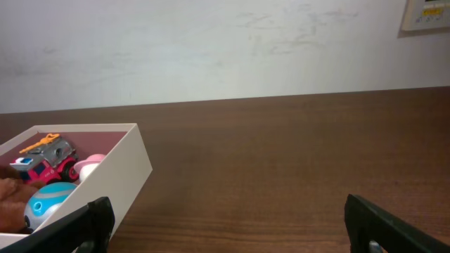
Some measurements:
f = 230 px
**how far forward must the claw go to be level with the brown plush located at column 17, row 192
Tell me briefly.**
138 millimeters from the fingertips.

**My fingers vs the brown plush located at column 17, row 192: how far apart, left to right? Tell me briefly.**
Something like 244 millimeters left.

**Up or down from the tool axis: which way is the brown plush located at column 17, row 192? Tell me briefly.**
You'd move down.

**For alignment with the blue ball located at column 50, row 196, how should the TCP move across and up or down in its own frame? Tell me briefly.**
Move the gripper 182 millimeters left and 95 millimeters down.

